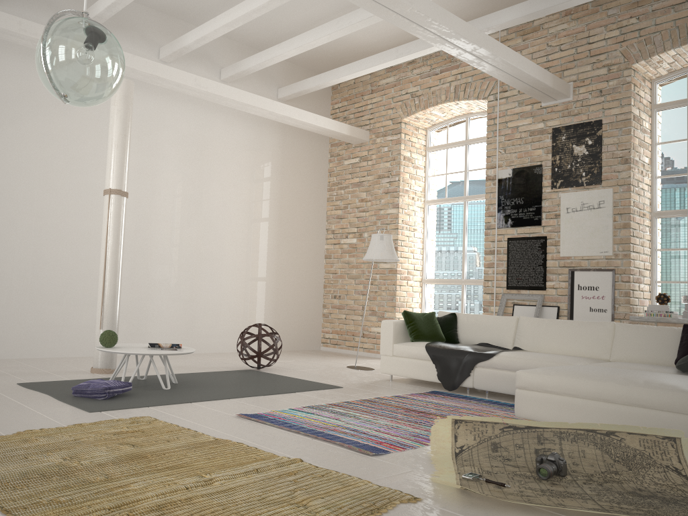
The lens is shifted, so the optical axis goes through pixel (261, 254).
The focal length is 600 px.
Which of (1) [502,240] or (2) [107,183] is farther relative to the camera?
(1) [502,240]

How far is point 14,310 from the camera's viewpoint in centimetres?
705

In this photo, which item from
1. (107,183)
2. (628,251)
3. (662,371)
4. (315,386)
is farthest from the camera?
(628,251)

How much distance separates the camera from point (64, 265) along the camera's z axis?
744cm

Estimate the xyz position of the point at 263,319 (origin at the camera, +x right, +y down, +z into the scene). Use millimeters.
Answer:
(25, 1022, 9484)

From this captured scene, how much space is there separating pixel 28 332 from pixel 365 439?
483 cm

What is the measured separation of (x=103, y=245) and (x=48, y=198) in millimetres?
1566

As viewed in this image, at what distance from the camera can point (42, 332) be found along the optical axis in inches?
285

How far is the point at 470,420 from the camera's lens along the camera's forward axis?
3.55 m

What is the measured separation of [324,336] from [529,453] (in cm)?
691

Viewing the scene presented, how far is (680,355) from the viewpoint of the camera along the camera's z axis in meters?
5.04

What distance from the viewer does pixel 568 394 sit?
4120mm

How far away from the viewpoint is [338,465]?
10.3ft

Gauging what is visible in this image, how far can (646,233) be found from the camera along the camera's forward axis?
279 inches

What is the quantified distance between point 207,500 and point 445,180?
26.1 feet

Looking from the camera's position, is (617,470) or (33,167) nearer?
(617,470)

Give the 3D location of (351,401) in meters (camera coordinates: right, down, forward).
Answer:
(0.78, 1.26, 5.16)

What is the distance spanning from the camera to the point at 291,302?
389 inches

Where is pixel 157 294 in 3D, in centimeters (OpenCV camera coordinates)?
(-144, 55, 828)

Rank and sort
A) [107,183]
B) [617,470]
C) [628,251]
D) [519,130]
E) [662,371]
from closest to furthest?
[617,470] → [662,371] → [107,183] → [628,251] → [519,130]

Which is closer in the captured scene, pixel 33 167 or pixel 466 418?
pixel 466 418

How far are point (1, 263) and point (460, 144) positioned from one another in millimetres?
6792

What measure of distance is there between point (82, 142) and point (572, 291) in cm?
631
